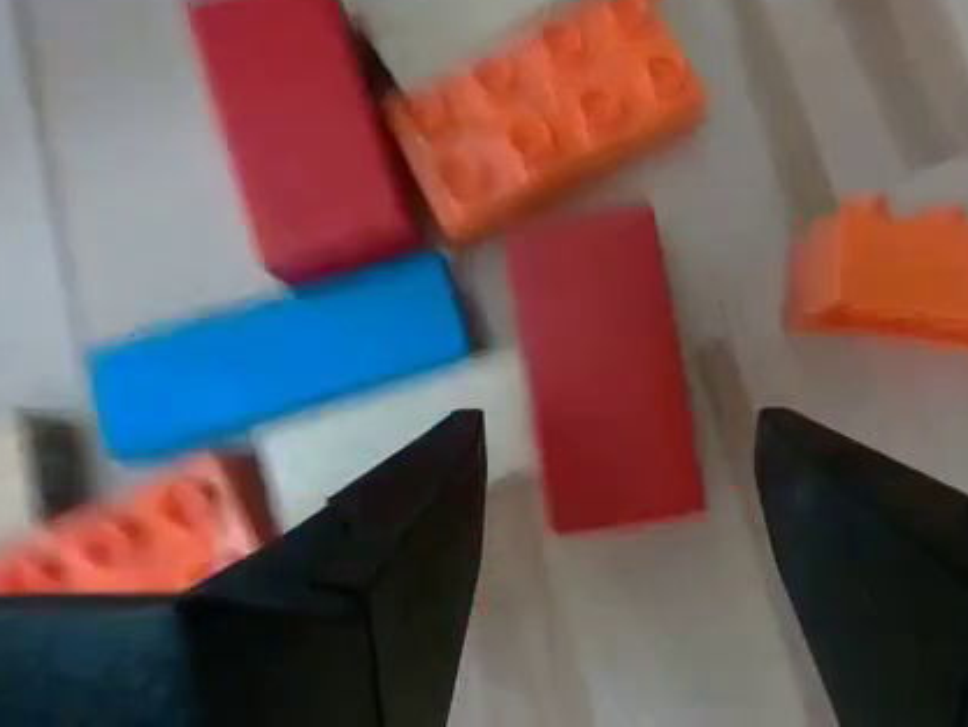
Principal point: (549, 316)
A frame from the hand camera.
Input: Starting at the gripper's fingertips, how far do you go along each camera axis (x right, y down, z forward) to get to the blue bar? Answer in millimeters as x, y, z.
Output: [-77, -8, 44]
